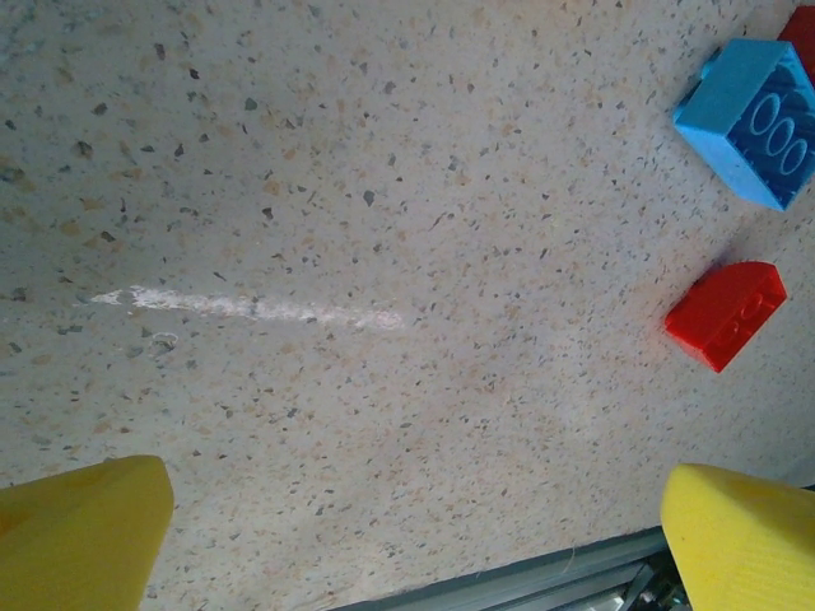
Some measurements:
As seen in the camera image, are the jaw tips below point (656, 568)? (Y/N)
N
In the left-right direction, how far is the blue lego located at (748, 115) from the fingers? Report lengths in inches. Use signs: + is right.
4.2
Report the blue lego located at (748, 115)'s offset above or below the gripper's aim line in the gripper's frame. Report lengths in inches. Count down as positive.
-2.2
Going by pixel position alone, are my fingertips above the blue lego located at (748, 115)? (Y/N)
N
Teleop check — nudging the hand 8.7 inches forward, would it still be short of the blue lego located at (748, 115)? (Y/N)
N
